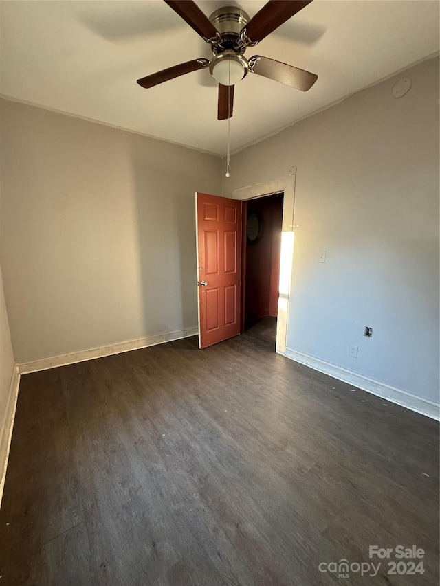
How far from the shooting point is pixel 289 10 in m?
1.08

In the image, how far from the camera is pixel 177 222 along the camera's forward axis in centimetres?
338

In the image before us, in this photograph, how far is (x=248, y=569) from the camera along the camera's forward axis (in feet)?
3.32

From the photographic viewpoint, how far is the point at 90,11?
1368 mm

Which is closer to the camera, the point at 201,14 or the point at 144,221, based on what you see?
the point at 201,14

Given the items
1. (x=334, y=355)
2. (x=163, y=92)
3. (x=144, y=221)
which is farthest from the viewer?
(x=144, y=221)

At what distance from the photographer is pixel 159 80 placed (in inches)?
62.3

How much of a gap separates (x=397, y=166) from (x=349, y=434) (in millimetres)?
2164

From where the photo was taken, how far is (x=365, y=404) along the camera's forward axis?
2080 millimetres

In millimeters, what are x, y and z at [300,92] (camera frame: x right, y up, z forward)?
(723, 1796, 2092)

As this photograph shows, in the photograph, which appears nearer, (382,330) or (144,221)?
(382,330)

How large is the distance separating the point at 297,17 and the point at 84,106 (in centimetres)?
205

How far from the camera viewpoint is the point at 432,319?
1841 millimetres

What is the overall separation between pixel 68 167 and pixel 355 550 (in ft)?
12.2

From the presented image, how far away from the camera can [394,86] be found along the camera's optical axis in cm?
187

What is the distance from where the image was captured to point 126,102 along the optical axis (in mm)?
2258

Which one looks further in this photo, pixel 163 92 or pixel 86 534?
pixel 163 92

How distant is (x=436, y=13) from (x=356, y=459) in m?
2.78

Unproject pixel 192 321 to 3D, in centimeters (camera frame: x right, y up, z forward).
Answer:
(-44, -45, 372)

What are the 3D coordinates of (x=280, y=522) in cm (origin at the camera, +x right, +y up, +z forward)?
(31, -117, 119)

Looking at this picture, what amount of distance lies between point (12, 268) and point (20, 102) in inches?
63.5

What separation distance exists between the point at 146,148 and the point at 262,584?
382 cm

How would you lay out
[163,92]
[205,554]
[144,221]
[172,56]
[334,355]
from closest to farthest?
[205,554]
[172,56]
[163,92]
[334,355]
[144,221]
